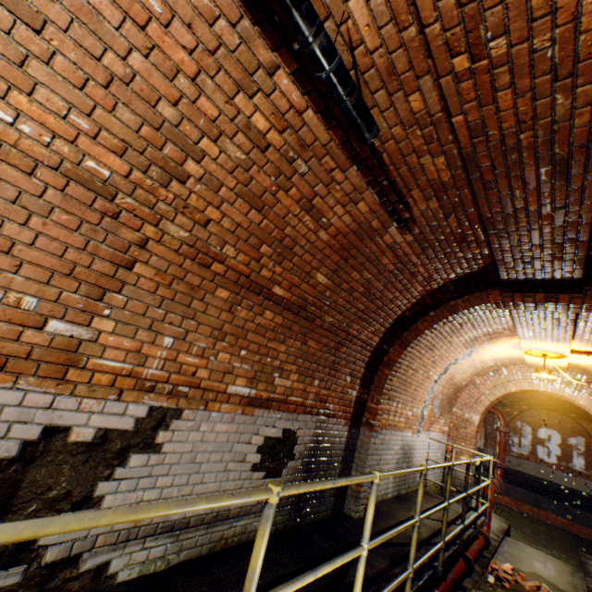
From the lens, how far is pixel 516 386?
8656 mm

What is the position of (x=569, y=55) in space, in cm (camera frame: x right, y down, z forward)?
(145, -128, 157)

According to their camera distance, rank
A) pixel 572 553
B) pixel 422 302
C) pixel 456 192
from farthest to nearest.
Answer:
pixel 572 553, pixel 422 302, pixel 456 192

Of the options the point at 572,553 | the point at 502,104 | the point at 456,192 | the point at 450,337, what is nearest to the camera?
the point at 502,104

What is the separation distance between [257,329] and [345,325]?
147 centimetres

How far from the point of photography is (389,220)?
123 inches

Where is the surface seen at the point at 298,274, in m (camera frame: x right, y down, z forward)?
(0.02, -0.23, 3.18)

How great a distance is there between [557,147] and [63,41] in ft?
10.1

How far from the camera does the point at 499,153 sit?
7.29 feet

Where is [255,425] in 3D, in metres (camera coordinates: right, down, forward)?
(-0.44, 1.43, 3.25)

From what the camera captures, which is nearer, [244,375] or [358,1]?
[358,1]

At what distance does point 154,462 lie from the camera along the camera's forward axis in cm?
242

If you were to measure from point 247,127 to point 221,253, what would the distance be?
101cm

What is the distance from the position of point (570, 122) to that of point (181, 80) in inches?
96.4

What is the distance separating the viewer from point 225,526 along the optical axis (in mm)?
2996

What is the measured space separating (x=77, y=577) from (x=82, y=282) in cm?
205

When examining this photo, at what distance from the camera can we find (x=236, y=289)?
2.81 m

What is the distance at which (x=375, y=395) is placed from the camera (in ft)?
16.6

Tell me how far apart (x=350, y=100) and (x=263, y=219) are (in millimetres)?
1206

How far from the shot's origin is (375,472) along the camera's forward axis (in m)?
2.38

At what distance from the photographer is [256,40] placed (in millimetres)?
1734

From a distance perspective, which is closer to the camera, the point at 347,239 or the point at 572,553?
the point at 347,239
